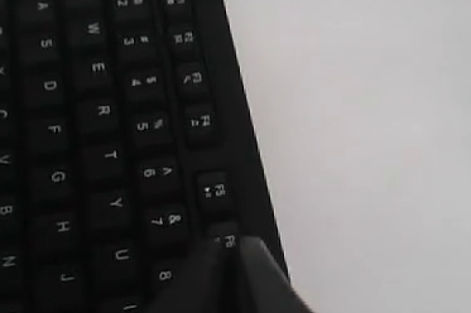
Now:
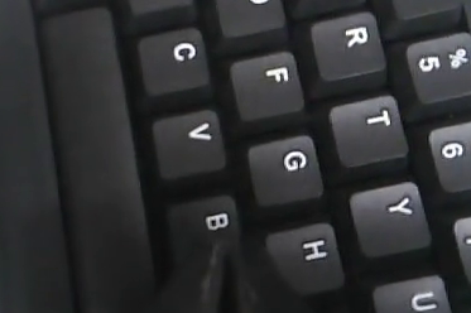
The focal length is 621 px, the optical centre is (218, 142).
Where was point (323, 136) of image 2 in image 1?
[78, 164]
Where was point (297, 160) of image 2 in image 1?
[60, 177]
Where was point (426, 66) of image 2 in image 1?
[140, 127]
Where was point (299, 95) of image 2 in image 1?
[66, 140]
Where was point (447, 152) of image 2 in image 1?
[146, 173]
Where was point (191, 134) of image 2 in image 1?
out of view
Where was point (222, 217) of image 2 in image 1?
[11, 208]
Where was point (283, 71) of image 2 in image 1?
[58, 127]
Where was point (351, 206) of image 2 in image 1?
[88, 202]
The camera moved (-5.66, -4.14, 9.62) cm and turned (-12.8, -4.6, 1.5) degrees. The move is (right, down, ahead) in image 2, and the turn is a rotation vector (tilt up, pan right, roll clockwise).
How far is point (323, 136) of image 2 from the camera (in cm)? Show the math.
Match in image 1: (78, 164)
Lens distortion: small
With the camera's turn undone = (78, 164) rotated by (12.8, 4.6, -1.5) degrees = (127, 28)
Disparity in x = 127 − 323 = -196 px
Pixels from centre = 127 − 218 = -91 px
Depth = (focal length × move right − pixels from centre × move ahead) / disparity = (621 × (-5.66) − (-91) × 9.62) / (-196) = (-3514.86 − (-875.42)) / (-196) = -2639.44 / (-196) = 13.5 cm
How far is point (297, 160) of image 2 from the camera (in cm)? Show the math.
Match in image 1: (60, 177)
Lens distortion: small
With the camera's turn undone = (60, 177) rotated by (12.8, 4.6, -1.5) degrees = (110, 41)
Disparity in x = 110 − 297 = -187 px
Pixels from centre = 110 − 218 = -108 px
Depth = (focal length × move right − pixels from centre × move ahead) / disparity = (621 × (-5.66) − (-108) × 9.62) / (-187) = (-3514.86 − (-1038.96)) / (-187) = -2475.9 / (-187) = 13.2 cm
